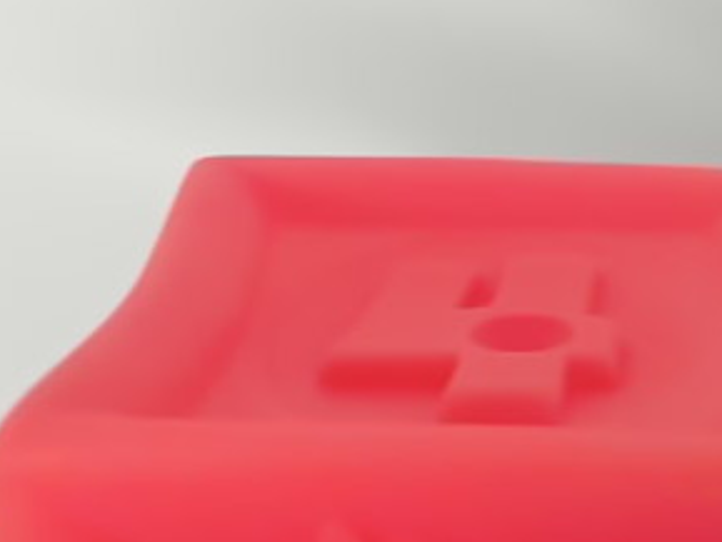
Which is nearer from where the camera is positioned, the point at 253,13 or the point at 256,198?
the point at 256,198

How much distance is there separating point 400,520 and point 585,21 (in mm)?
190

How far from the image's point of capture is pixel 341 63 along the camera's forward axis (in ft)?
0.835

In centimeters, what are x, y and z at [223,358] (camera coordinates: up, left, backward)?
(-0.6, 0.9, -8.5)

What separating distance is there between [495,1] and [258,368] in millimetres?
176

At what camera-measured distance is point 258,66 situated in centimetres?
25.7

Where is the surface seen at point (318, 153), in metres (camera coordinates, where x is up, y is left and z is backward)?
(0.024, 0.009, -0.261)

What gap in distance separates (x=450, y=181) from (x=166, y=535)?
42 millimetres

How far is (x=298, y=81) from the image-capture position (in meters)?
0.257

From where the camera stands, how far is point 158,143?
265 millimetres

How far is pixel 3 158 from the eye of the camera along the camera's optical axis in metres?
0.271

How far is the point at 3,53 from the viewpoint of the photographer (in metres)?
0.263

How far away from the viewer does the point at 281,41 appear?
0.255 meters

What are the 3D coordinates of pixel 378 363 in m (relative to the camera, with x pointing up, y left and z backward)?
(-0.006, -0.001, -0.083)

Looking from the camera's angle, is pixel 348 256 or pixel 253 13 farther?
pixel 253 13

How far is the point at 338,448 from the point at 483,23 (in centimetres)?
18.8

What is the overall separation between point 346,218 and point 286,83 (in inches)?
6.19

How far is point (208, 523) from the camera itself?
7.3 cm

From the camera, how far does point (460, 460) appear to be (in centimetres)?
7.0

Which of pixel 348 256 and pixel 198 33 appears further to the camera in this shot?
pixel 198 33

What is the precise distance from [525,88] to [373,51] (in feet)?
0.104
